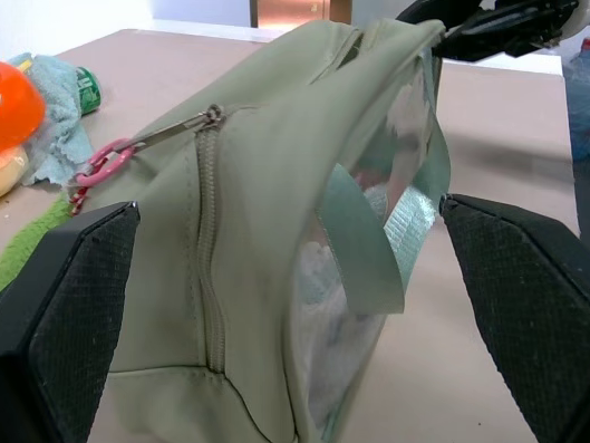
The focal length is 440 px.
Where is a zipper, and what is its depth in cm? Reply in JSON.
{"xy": [205, 138], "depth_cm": 12.9}
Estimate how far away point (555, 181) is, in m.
0.373
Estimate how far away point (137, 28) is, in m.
0.891
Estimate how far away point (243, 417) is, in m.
0.147
